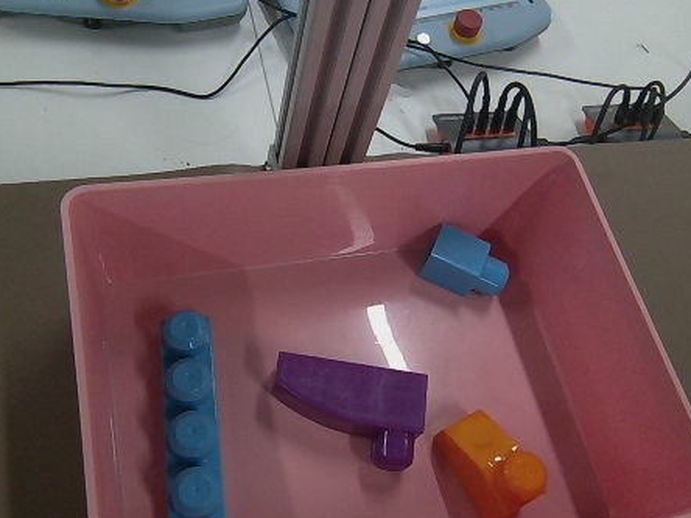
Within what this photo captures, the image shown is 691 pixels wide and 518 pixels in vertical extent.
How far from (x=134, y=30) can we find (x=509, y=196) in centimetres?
44.0

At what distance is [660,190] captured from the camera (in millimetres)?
625

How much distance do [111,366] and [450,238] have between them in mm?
244

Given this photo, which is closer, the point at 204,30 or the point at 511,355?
the point at 511,355

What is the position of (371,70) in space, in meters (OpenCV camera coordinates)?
(0.016, -0.117, 0.453)

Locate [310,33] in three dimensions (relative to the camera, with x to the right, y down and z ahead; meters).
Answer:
(-0.020, -0.127, 0.410)

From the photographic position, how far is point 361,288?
0.52m

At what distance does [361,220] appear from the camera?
49.2 cm

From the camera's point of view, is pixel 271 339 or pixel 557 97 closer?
pixel 271 339

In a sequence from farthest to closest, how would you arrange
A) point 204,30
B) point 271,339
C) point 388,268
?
point 204,30, point 388,268, point 271,339

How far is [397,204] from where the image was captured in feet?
1.60

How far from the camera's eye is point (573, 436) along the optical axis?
492 mm

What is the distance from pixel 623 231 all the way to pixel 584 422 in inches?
7.16

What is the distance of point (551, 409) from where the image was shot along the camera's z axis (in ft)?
1.64

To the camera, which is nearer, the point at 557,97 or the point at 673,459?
the point at 673,459

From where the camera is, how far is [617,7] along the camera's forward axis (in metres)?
0.91

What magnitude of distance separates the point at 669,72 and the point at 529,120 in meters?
0.33

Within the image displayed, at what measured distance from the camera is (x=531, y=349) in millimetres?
520

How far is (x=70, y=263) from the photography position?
375 millimetres

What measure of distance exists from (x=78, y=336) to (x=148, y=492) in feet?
0.40

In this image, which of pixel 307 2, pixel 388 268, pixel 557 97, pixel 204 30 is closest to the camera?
pixel 307 2

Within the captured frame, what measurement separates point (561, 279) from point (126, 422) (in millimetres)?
304

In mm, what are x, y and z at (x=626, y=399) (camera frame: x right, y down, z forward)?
(176, 88, 449)
